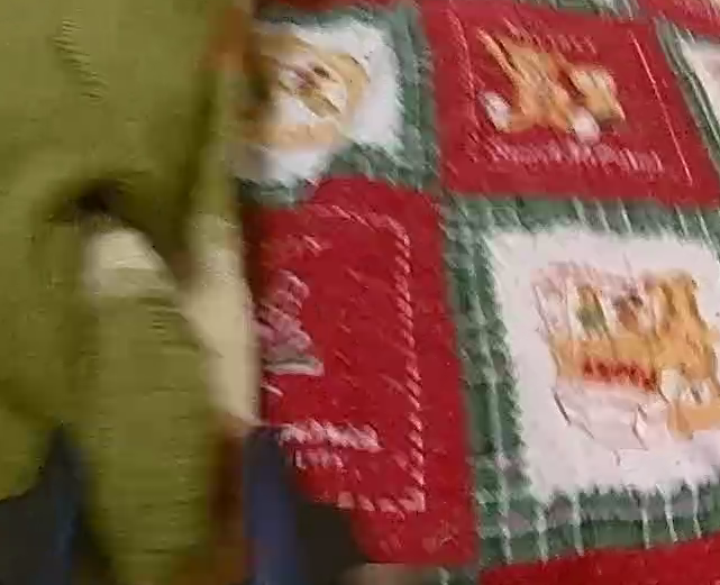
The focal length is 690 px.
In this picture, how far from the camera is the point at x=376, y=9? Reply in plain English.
Looking through the camera, the point at x=376, y=9 is about 230 mm away.
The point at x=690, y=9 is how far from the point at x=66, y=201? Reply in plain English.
Measured point to point, the point at x=66, y=201 and the point at x=690, y=9 are 263 mm apart.
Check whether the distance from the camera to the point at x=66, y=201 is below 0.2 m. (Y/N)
Y
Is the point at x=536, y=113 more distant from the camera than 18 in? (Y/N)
N
